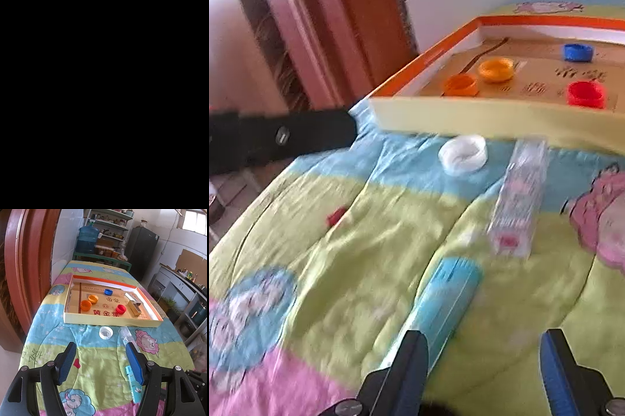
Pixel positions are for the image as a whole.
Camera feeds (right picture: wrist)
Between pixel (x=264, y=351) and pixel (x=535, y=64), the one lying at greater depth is pixel (x=535, y=64).
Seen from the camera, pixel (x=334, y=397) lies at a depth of 15 cm.
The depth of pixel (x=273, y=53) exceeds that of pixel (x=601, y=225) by 32 cm.
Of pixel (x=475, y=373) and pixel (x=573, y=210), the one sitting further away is pixel (x=573, y=210).
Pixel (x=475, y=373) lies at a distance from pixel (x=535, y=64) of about 29 cm.
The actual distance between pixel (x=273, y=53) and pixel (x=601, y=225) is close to 52 cm.
